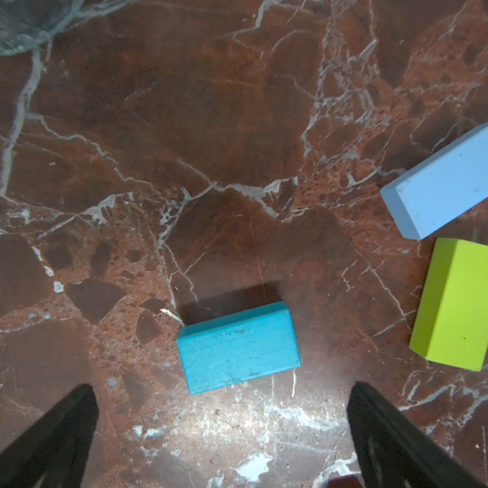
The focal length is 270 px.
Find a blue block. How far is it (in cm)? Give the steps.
Position in the image: (480, 163)
Edge pixels: (437, 152), (472, 206)
Apparent size = sqrt((472 - 437)**2 + (206 - 152)**2) = 64 px
Actual size ~ 3.1 cm
Distance = focal length * actual size / apparent size = 270 * 3.1 / 64 = 13.1 cm
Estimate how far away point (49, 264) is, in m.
0.15
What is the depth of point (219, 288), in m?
0.15
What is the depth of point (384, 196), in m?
0.15
